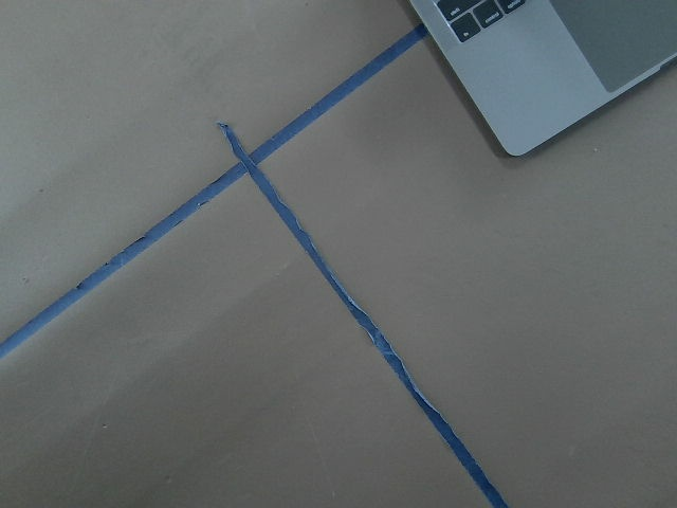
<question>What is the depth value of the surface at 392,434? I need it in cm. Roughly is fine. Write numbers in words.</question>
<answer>thirty-seven centimetres</answer>
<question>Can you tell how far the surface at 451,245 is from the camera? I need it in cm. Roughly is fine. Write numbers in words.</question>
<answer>thirty-seven centimetres</answer>
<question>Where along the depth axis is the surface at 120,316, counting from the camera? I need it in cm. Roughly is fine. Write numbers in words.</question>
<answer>thirty-eight centimetres</answer>
